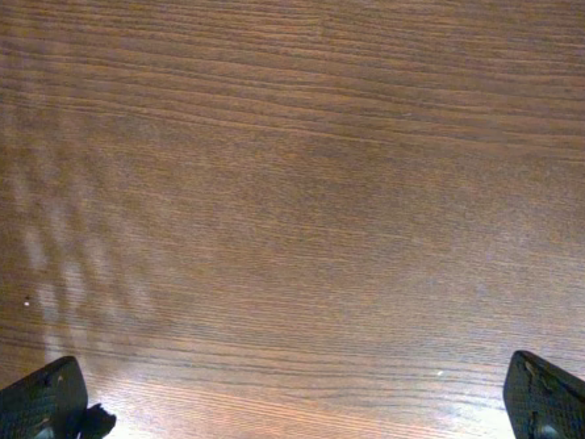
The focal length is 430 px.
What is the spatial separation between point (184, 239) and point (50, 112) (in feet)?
0.364

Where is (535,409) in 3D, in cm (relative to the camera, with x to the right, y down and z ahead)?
(4.8, 3.8, 8.2)

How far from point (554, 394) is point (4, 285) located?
324 mm

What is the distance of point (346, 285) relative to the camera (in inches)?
10.19

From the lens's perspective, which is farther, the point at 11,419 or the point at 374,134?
the point at 374,134

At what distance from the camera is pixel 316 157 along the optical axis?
0.803 feet

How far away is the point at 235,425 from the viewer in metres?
0.291

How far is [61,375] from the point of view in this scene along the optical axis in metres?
0.087

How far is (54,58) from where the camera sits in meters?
0.251

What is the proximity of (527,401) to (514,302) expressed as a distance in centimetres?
18.3

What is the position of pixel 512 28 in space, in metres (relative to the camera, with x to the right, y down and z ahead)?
(0.113, -0.098, 0.218)

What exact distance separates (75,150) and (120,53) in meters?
0.065

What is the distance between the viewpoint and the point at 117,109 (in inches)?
9.97

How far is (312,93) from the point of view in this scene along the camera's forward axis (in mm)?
238

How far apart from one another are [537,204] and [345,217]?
107 mm

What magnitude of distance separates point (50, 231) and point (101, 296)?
5.3 cm

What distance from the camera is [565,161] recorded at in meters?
0.228

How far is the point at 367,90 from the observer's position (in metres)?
0.233

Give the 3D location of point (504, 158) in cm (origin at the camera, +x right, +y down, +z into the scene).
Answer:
(11.6, -3.3, 23.2)

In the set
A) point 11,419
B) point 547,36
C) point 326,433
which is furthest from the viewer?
point 326,433

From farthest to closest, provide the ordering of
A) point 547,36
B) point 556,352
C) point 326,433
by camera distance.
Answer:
point 326,433, point 556,352, point 547,36

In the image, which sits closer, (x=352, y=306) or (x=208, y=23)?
(x=208, y=23)
